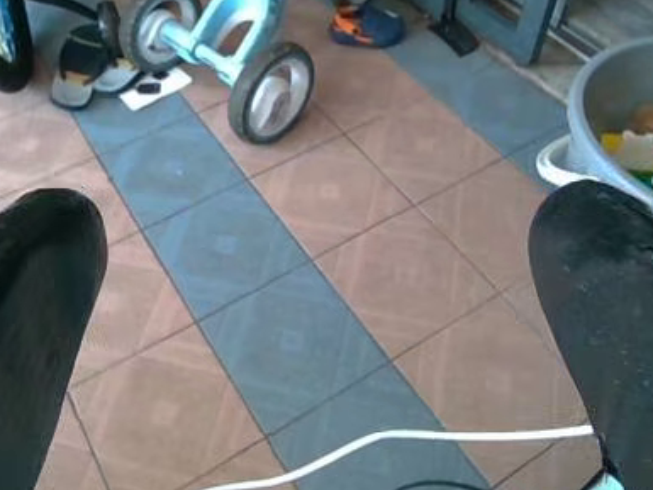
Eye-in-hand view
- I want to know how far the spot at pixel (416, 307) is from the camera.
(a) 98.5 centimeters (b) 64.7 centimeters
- (a) 98.5 centimeters
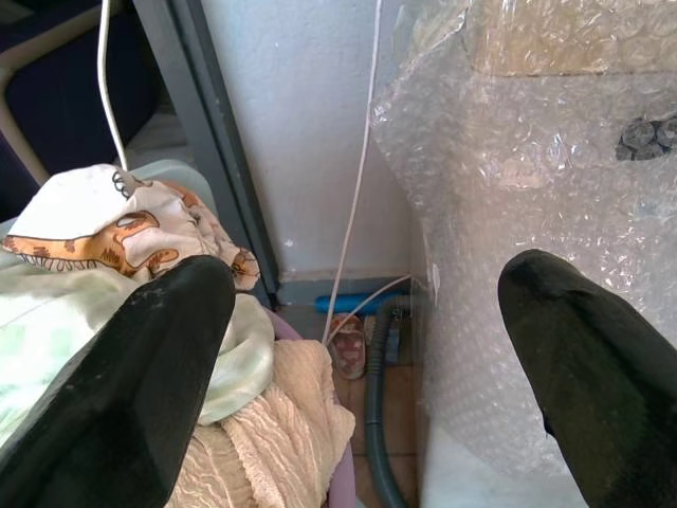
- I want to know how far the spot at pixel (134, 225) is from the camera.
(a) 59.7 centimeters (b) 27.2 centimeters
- (b) 27.2 centimeters
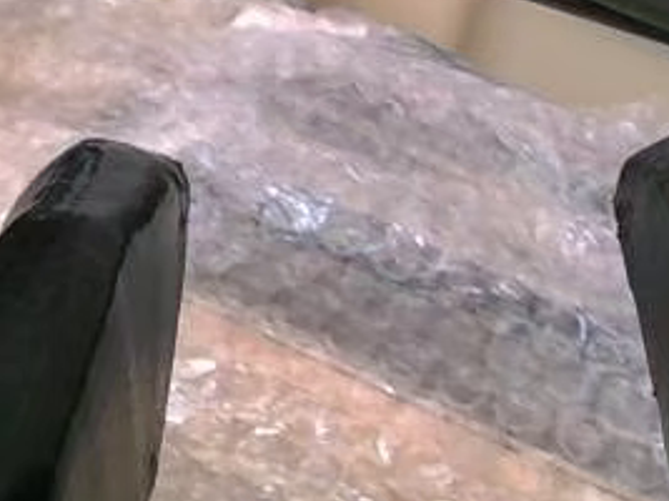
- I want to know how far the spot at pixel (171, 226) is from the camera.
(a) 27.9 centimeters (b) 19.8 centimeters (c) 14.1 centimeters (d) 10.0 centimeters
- (d) 10.0 centimeters
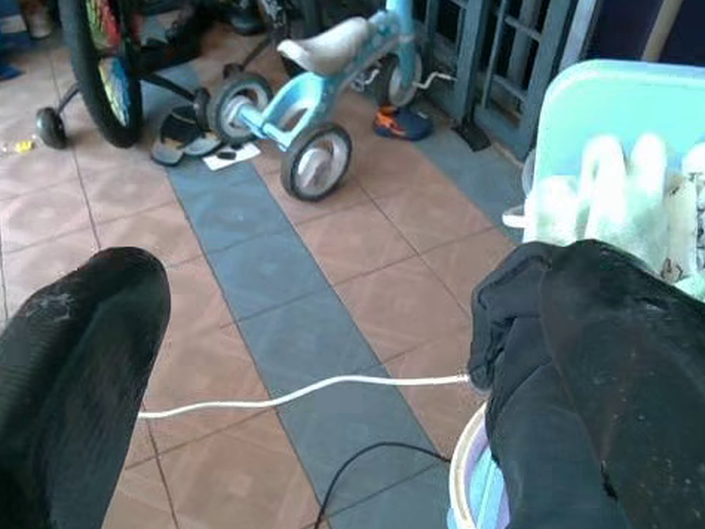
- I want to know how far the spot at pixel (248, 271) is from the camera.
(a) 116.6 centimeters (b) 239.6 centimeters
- (a) 116.6 centimeters
